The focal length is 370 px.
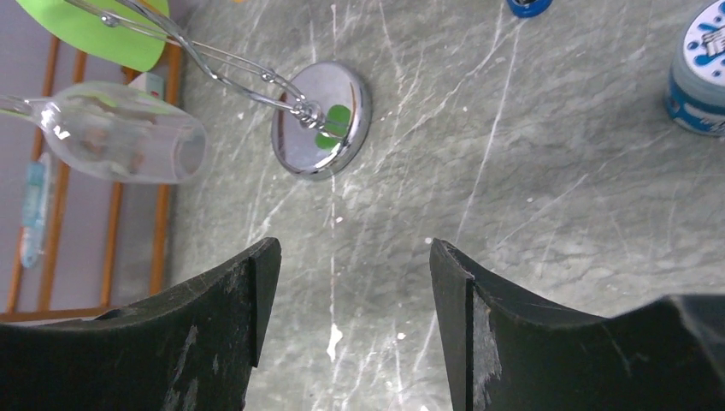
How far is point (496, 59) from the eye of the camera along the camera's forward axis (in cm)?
34.7

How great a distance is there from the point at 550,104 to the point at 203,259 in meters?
0.49

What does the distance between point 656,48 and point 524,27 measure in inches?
4.15

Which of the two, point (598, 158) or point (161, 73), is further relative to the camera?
point (161, 73)

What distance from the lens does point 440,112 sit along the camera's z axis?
37.1 centimetres

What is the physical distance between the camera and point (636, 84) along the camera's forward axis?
11.04 inches

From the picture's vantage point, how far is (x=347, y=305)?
39.3 cm

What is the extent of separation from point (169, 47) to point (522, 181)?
2.168 feet

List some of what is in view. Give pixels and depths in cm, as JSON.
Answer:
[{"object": "blue-lidded round container", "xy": [700, 77], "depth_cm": 20.5}]

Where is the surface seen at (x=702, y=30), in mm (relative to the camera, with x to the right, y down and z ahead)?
(188, -98, 207)

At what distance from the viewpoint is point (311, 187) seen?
451mm

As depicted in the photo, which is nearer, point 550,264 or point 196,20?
point 550,264

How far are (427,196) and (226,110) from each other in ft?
1.25

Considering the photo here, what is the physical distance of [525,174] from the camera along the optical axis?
315 millimetres

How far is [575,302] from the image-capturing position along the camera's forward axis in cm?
27.8

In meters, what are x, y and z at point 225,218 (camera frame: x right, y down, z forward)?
(-0.209, 0.022, 0.536)

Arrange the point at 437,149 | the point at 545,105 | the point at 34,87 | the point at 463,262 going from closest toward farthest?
the point at 463,262 < the point at 545,105 < the point at 437,149 < the point at 34,87

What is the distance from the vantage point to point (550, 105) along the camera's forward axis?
313 millimetres
